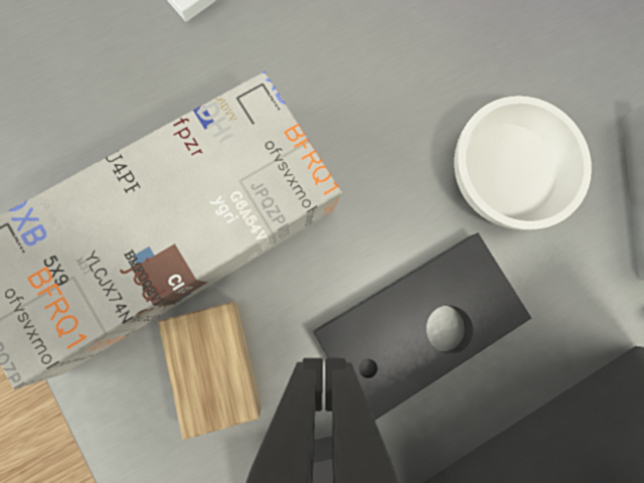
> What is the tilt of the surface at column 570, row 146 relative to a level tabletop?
78 degrees
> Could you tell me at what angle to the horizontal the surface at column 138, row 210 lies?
0 degrees
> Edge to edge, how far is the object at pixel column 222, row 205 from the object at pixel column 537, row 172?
7 centimetres
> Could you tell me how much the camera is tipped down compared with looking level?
81 degrees
